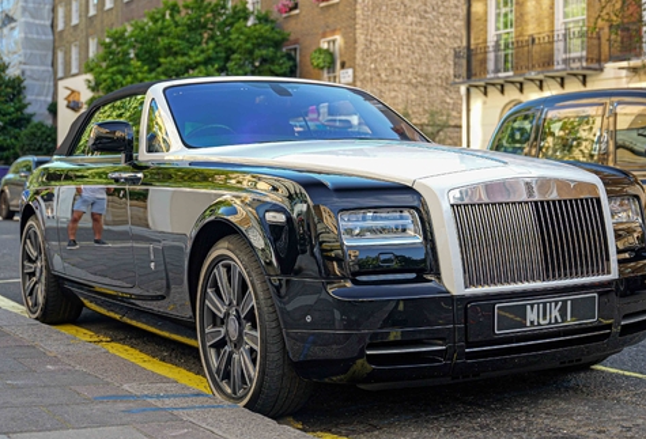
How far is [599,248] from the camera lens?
489 cm

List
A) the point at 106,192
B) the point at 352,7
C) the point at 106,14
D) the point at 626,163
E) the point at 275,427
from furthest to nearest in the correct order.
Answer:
the point at 106,14, the point at 352,7, the point at 626,163, the point at 106,192, the point at 275,427

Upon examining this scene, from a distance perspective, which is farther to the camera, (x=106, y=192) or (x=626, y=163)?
(x=626, y=163)

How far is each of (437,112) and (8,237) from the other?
1867 cm

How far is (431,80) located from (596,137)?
27.1 metres

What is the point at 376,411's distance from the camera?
506 centimetres

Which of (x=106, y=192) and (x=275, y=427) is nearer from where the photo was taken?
(x=275, y=427)

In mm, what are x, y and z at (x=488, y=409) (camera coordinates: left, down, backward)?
(-771, 884, -4984)

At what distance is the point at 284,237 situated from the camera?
448cm

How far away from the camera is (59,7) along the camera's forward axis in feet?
209

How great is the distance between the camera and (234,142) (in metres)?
5.81

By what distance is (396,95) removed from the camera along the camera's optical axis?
35733 millimetres

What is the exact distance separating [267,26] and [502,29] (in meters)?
10.0

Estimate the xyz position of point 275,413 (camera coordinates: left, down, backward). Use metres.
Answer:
(0.21, 0.84, -4.68)

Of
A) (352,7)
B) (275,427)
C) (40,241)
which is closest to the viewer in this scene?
(275,427)

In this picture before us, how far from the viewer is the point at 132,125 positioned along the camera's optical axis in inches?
255

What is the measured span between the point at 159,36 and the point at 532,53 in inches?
590

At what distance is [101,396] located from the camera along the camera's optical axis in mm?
4760

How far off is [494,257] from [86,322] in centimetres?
413

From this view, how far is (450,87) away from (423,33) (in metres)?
2.26

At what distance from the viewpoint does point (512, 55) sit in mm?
29843

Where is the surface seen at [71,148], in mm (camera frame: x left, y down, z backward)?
(1791, -504, -7723)

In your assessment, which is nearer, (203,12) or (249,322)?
(249,322)
